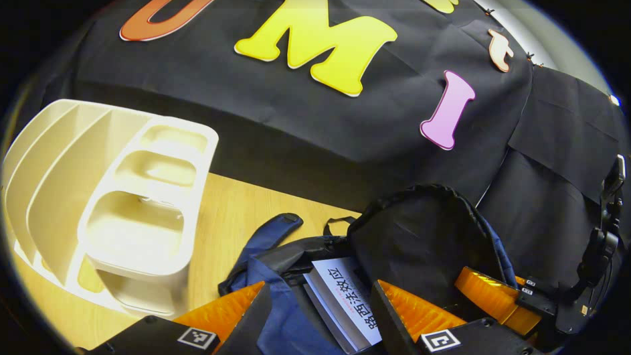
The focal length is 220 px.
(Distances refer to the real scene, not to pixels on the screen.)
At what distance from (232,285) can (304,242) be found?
14.1cm

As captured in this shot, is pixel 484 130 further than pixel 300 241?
Yes

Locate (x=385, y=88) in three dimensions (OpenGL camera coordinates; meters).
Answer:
(0.179, 0.273, -0.494)

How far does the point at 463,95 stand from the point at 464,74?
92 mm

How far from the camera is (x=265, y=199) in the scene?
52.6 centimetres

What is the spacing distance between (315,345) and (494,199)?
750 millimetres

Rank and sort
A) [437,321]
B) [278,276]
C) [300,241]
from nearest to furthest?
[437,321] < [278,276] < [300,241]

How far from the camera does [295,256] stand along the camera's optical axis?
0.288 metres

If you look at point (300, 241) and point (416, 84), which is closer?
point (300, 241)

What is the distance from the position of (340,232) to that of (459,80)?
0.650m

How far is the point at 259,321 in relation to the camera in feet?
0.329

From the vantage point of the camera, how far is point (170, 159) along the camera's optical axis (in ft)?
0.659

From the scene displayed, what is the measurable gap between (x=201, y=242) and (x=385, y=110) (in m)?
0.539

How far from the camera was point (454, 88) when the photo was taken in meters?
0.497

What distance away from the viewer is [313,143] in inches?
20.60

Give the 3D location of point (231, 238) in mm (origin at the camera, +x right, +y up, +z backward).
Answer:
(-152, -119, -341)

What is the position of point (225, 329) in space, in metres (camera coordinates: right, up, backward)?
(-0.045, -0.079, -0.068)

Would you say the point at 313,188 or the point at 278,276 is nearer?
the point at 278,276

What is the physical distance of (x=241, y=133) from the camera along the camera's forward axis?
1.551ft

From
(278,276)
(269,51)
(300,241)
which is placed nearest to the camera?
(278,276)

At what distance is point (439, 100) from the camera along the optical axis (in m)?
0.512

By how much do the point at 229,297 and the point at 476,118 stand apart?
0.793m

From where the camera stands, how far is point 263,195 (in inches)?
21.10
